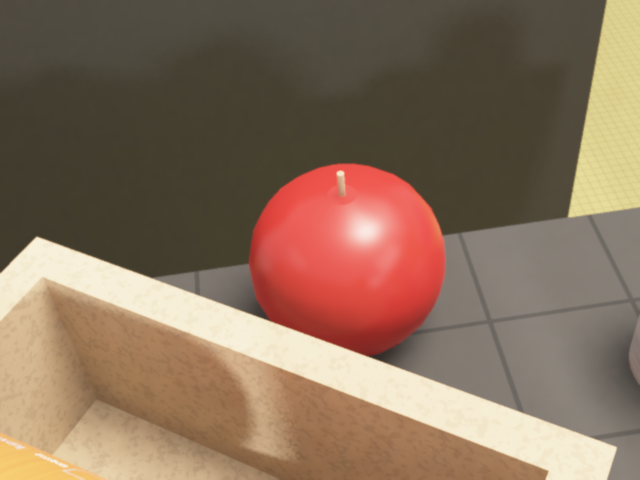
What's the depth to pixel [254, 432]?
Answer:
approximately 29.9 cm
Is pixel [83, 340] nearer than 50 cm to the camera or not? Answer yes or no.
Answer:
yes
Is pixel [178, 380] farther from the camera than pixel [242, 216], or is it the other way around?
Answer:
pixel [242, 216]
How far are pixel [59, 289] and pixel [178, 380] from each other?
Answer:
approximately 5.0 cm
